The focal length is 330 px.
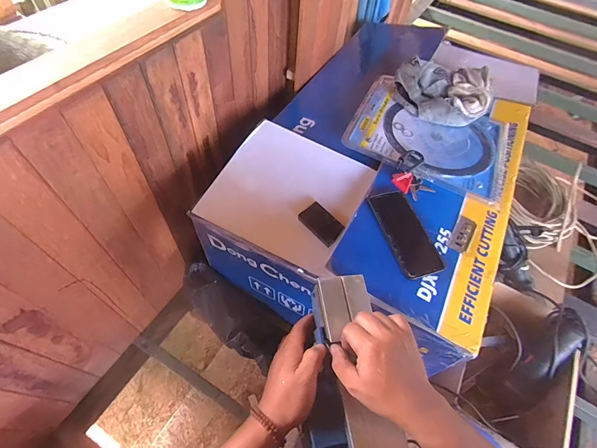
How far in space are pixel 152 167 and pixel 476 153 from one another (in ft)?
2.201

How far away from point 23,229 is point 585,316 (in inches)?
58.16

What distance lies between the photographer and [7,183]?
15.90 inches

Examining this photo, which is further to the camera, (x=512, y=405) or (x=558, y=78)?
(x=558, y=78)

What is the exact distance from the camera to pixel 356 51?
3.838ft

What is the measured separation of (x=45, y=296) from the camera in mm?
541

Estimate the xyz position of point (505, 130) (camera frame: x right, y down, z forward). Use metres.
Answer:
(0.486, -0.218, 0.765)

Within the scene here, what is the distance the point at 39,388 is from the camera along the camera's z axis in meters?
0.629

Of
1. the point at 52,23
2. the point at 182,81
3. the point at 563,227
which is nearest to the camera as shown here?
the point at 182,81

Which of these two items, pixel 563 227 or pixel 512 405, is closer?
pixel 512 405

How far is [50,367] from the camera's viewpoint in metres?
0.631

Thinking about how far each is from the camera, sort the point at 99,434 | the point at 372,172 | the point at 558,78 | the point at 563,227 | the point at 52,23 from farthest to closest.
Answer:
the point at 558,78 → the point at 99,434 → the point at 563,227 → the point at 52,23 → the point at 372,172

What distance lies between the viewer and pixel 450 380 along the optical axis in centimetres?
69.7

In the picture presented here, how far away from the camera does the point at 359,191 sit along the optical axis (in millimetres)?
619

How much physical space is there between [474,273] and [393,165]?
9.74 inches

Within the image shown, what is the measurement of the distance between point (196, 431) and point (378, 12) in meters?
1.858

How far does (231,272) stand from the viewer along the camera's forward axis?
2.453 ft

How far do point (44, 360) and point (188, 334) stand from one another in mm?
1124

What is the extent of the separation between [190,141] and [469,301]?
598 mm

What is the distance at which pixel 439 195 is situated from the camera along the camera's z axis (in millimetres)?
634

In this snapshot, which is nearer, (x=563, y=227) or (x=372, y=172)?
(x=372, y=172)

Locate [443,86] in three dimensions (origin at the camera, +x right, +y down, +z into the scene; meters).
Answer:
(0.340, -0.324, 0.765)

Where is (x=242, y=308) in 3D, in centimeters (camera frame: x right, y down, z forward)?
(-13.4, 20.4, 78.3)
